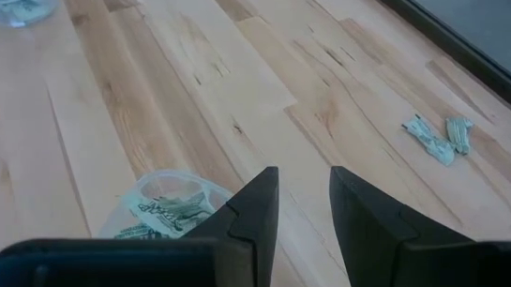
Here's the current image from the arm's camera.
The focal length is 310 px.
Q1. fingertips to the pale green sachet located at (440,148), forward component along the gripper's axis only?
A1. around 18.8 cm

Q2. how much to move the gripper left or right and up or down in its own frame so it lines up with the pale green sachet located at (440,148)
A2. right: 15.7 cm; down: 7.6 cm

